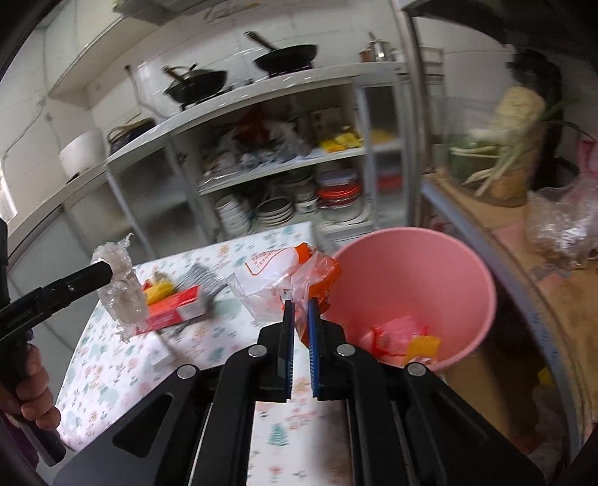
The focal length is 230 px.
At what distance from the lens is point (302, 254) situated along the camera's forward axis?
138 mm

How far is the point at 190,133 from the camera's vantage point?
0.934 meters

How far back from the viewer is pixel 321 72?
63.7 centimetres

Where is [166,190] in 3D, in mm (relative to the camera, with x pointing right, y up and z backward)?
(-511, 212, -753)

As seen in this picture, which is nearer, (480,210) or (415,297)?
(480,210)

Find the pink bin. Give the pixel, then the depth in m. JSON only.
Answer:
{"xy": [429, 269], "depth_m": 0.326}

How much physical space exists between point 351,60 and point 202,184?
1090 millimetres

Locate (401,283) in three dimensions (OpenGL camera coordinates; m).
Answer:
(0.176, -0.065, -0.369)

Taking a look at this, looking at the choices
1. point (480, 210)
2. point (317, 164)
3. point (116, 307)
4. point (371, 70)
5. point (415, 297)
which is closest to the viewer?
point (116, 307)

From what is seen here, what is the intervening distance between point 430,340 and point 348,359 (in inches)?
13.73

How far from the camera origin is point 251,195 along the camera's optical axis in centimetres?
133.2

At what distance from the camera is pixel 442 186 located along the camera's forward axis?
13.60 inches

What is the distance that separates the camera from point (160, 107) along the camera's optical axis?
42.93 inches

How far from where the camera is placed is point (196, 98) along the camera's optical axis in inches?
33.51

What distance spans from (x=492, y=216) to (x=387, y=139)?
436 mm

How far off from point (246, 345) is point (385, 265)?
239 mm

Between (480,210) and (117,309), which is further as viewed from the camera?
(480,210)

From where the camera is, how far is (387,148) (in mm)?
625
